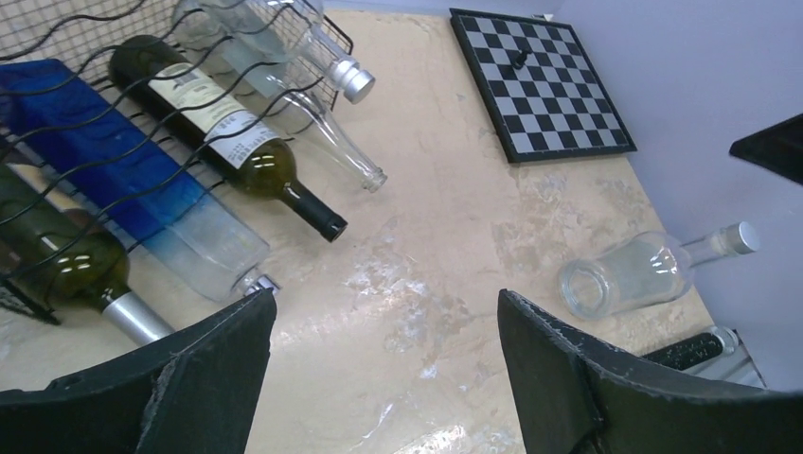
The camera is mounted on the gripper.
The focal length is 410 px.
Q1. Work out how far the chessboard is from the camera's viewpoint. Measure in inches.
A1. Approx. 28.5 inches.

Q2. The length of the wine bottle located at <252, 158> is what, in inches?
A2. Approx. 11.6 inches.

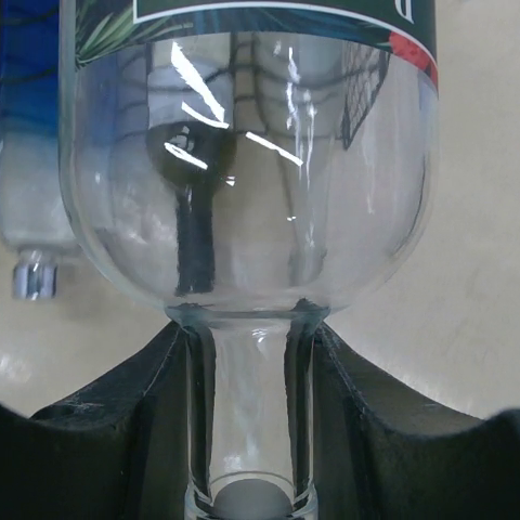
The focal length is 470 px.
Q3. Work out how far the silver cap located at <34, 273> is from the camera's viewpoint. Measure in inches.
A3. Approx. 12.3 inches.

